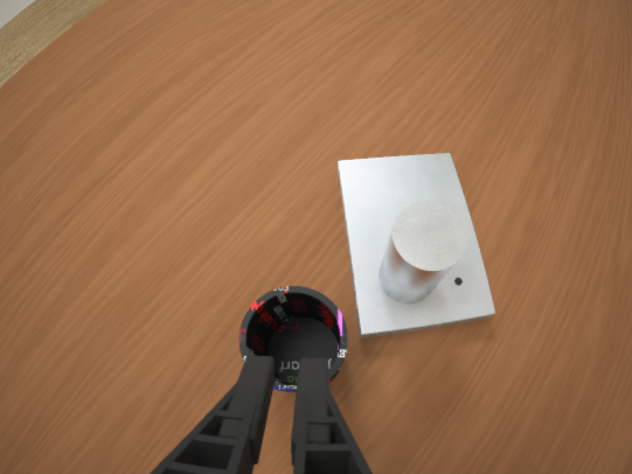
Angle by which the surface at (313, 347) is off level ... 0 degrees
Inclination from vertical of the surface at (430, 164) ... 90 degrees
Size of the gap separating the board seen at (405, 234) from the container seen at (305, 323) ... 1 centimetre
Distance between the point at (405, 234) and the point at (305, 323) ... 8 centimetres
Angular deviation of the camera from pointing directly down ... 25 degrees
